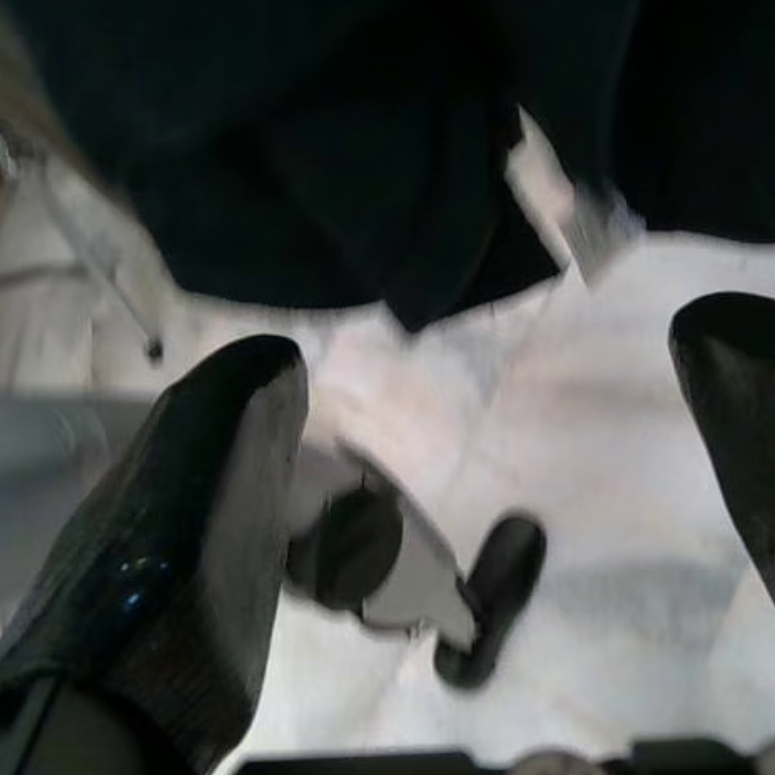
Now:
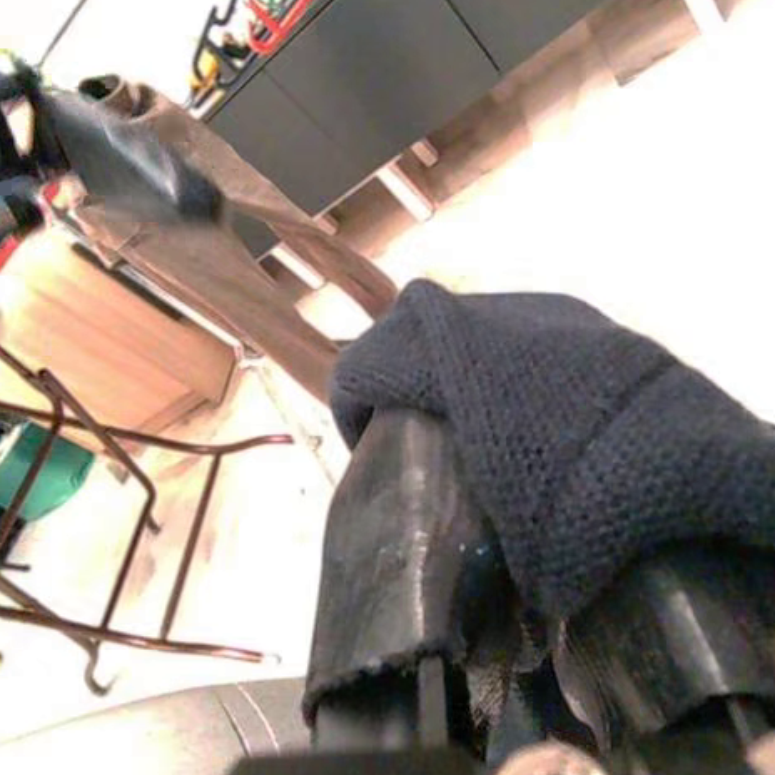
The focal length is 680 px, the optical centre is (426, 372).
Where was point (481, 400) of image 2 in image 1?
moved
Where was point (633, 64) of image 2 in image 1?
out of view
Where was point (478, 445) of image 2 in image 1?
moved
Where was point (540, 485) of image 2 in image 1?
moved
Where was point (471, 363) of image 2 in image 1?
moved
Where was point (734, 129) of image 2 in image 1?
out of view
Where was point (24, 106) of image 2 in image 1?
out of view
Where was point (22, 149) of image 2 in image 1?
out of view
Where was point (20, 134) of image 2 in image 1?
out of view
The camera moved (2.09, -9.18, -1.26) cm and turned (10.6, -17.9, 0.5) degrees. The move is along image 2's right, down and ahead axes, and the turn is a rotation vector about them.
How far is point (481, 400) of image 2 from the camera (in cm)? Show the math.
Same point in image 1: it moved, so can't triangulate
Depth ≈ 6.0 cm
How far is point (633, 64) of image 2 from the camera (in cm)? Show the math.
Same point in image 1: out of view, so can't triangulate
Depth ≈ 139.0 cm
